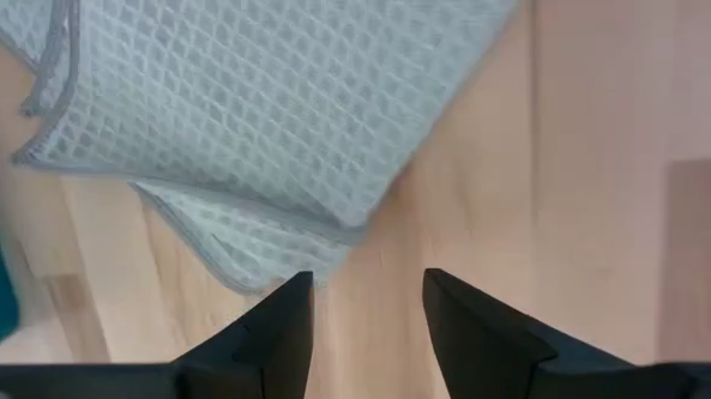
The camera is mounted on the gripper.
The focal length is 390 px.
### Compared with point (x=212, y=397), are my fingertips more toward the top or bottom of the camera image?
top

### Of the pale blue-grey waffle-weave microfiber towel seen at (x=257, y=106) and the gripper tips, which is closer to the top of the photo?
the pale blue-grey waffle-weave microfiber towel seen at (x=257, y=106)

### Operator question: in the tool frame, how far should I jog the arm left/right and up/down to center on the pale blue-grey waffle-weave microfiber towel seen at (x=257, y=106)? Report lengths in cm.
4.0 cm to the left and 4.5 cm up

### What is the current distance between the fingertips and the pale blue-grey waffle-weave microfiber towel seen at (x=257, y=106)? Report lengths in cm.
approx. 8.9 cm

